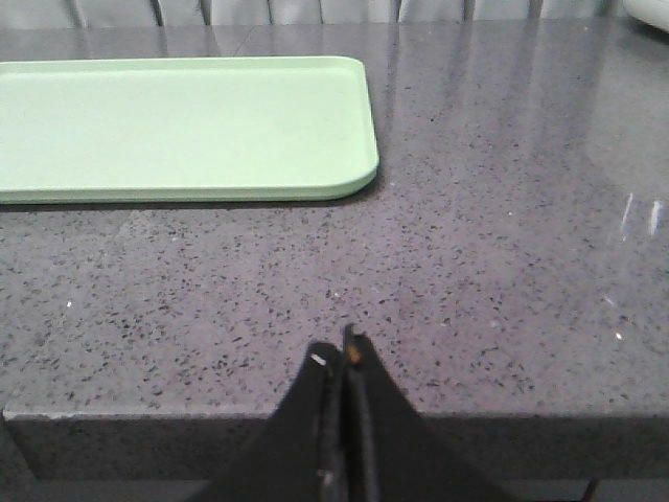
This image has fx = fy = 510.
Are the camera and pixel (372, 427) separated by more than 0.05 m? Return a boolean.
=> true
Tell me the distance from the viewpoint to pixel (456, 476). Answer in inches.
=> Estimated at 2.6 in.
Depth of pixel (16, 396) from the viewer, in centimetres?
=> Looks like 18.4 cm.
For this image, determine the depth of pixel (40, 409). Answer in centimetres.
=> Roughly 18.0 cm from the viewpoint.
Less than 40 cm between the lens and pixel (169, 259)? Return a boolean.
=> true
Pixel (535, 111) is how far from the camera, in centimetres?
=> That's 40.8 cm.
